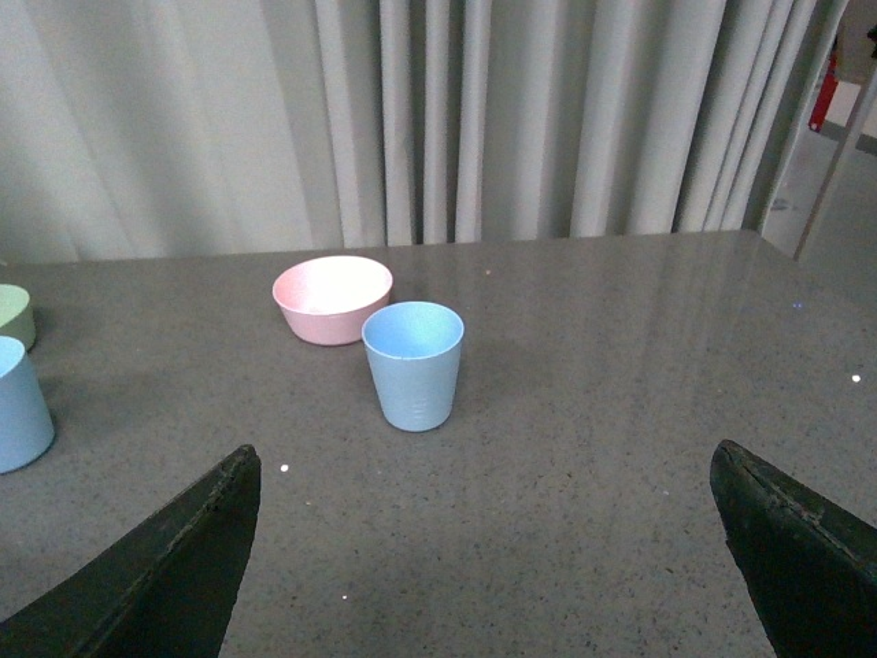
The axial distance from the jaws to the blue cup at <413, 339> is 31.2 cm.
To bring the tool in line with the blue cup at <413, 339>, nudge it left.
